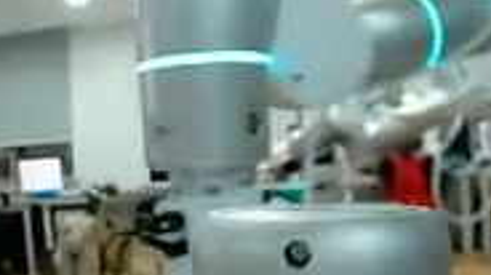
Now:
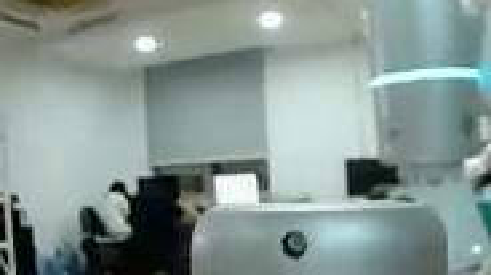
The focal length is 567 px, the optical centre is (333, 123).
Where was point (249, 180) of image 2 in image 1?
[53, 164]
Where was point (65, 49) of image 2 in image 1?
out of view
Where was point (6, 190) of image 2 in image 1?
out of view
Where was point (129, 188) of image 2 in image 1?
out of view
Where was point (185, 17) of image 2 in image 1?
out of view
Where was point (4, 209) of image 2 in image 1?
out of view
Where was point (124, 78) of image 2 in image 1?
out of view
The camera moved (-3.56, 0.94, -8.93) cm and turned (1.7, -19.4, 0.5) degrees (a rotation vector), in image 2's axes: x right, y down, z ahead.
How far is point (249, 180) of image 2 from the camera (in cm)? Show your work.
In image 1: (53, 164)
Lens distortion: too large to triangulate
Depth ≈ 530.8 cm
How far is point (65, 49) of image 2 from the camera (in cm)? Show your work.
In image 1: out of view, so can't triangulate
Depth ≈ 522.7 cm
